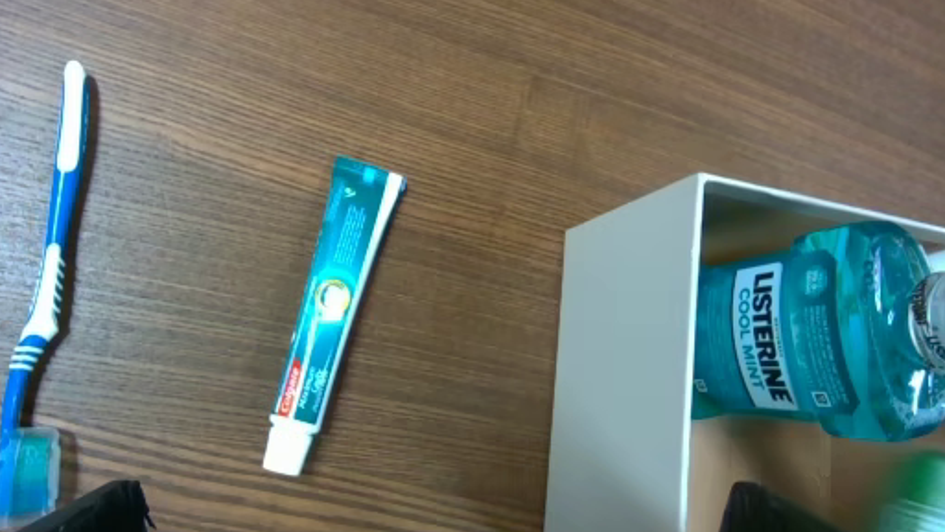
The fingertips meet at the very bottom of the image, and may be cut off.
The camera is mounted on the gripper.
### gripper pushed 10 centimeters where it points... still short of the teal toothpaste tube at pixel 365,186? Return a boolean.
true

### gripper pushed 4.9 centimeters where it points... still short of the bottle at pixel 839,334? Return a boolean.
true

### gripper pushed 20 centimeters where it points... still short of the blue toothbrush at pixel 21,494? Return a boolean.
false

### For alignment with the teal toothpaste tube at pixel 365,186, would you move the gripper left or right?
left

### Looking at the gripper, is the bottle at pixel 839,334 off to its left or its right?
right

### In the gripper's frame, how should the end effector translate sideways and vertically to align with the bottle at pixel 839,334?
13.5 centimeters right; 2.5 centimeters down

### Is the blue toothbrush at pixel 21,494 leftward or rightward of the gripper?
left

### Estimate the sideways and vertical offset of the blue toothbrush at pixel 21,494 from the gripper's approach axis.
15.5 centimeters left; 9.0 centimeters down

